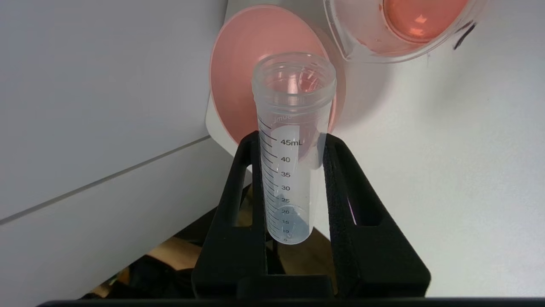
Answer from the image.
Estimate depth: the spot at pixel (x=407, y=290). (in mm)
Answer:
~64 millimetres
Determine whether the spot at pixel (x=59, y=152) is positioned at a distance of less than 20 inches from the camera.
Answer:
Yes
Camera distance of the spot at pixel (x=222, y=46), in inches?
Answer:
~11.1 inches
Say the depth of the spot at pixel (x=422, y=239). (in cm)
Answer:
~29.7 centimetres
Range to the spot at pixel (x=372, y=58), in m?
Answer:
~0.162 metres
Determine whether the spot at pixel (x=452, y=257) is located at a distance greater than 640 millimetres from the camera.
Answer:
No
